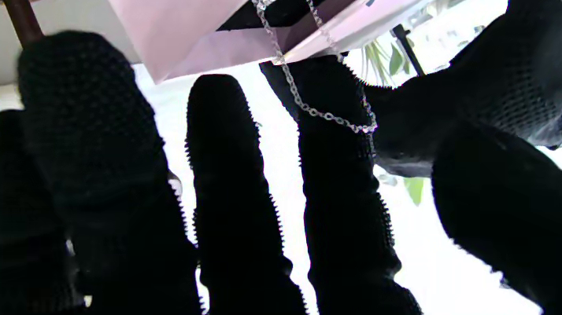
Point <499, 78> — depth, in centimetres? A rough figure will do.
17cm
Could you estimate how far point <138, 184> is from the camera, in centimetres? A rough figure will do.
6cm
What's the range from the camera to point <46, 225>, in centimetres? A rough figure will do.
7cm
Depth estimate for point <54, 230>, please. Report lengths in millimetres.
73mm
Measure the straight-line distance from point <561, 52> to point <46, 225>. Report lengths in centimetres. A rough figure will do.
18cm
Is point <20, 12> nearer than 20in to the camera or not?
yes
